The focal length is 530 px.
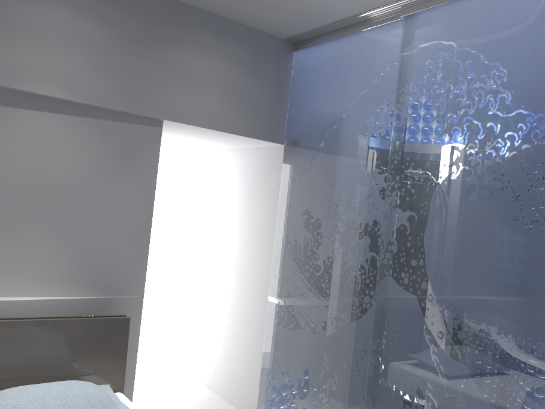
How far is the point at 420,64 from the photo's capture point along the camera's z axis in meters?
2.88

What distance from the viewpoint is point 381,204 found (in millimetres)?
3037

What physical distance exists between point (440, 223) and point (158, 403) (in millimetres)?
2535

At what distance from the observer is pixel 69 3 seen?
2.89 metres

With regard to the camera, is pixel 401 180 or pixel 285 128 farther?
pixel 285 128

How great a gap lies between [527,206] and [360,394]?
1.42 meters

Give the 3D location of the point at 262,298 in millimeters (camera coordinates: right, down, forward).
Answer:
(-75, 689, 3908)

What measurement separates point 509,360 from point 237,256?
2.33 meters

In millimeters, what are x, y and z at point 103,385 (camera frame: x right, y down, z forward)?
(-894, 956, 2799)

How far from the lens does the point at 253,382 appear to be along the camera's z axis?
3.89 metres

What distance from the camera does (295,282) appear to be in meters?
3.59

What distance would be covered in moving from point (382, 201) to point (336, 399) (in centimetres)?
121

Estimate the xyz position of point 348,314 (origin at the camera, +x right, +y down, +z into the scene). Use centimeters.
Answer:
(45, 65, 316)

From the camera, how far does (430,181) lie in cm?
276

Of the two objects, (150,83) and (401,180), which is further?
(150,83)

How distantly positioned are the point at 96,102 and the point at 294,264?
1.63 m

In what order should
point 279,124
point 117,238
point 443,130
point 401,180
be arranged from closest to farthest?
point 443,130
point 401,180
point 117,238
point 279,124

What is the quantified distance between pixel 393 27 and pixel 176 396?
3096mm

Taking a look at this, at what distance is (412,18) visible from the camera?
9.70ft

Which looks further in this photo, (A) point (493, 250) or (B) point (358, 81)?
(B) point (358, 81)

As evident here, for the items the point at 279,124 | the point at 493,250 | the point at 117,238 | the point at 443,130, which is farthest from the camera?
the point at 279,124

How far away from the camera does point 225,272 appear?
14.3ft

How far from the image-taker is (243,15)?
344cm
